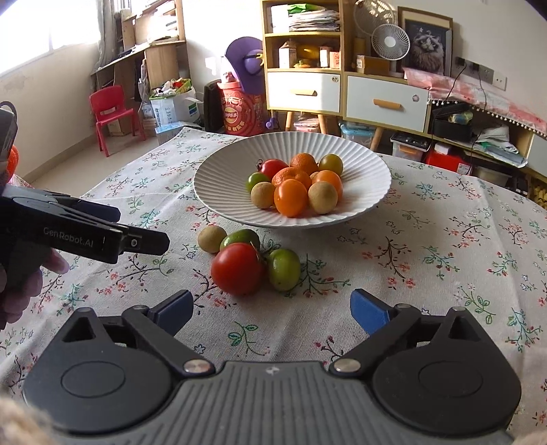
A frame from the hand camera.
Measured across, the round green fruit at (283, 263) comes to 24 millimetres.
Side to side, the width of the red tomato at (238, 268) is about 39 millimetres.
